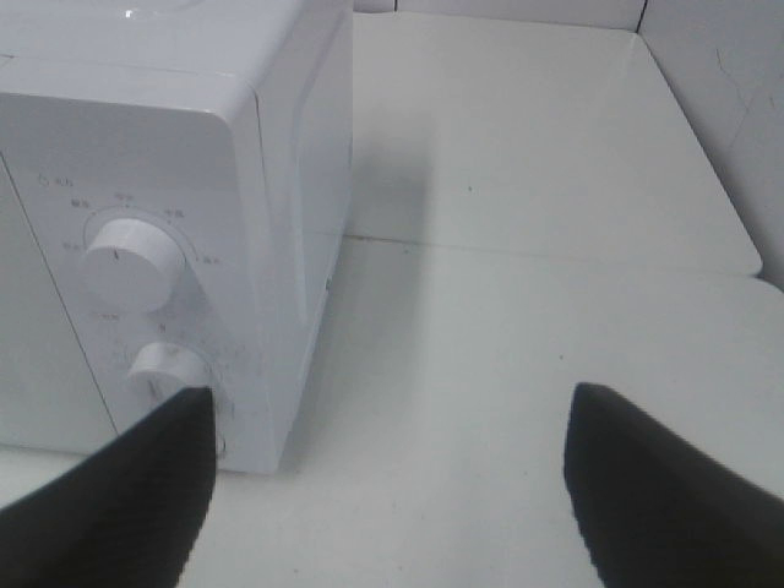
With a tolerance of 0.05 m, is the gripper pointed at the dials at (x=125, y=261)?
nope
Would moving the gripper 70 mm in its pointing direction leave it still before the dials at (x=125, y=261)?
yep
